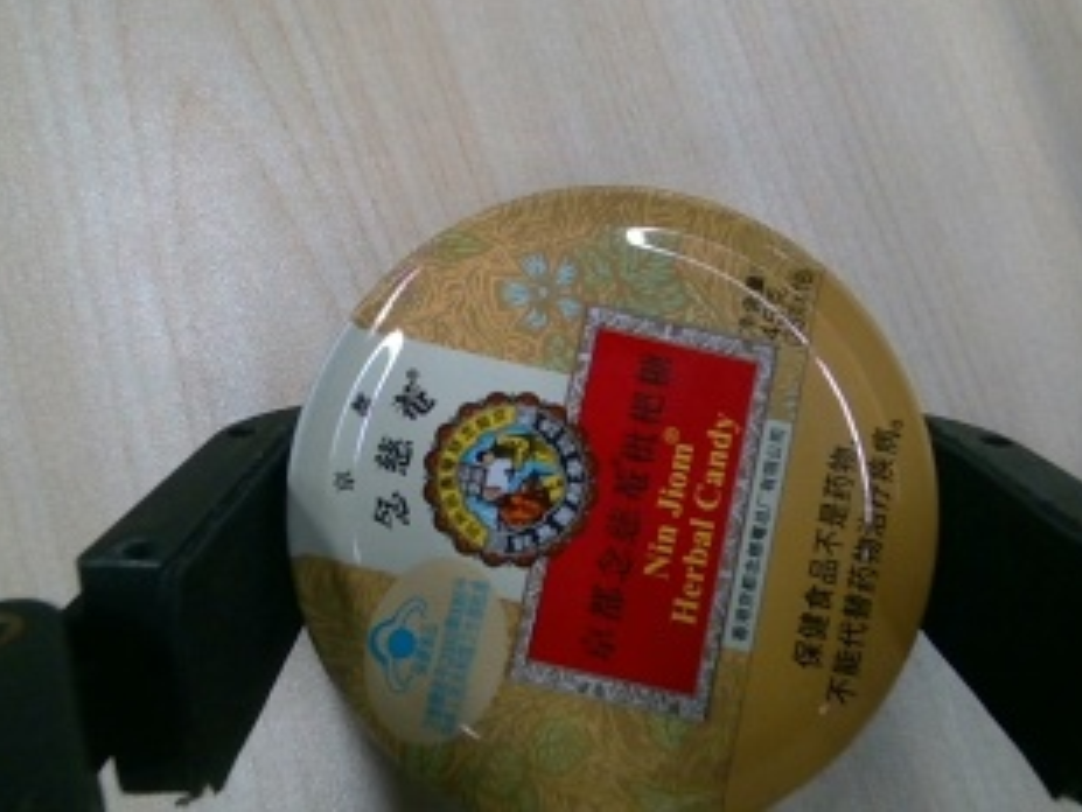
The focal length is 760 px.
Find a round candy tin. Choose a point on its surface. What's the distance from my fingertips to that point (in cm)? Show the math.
Where the fingertips would meet: at (587, 436), depth ≈ 11.2 cm
Round candy tin: at (614, 495), depth ≈ 8.1 cm
Ahead = object depth - fingertip depth = 8.1 - 11.2 = -3.1 cm
Right of the fingertips ≈ 0.0 cm
Down from the fingertips ≈ 0.4 cm
Straight-line distance = √(ahead² + right² + down²) = √((-3.1)² + 0.0² + 0.4²) = 3.1 cm
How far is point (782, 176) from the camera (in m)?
0.110
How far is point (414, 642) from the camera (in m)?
0.079
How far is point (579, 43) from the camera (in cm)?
11.2
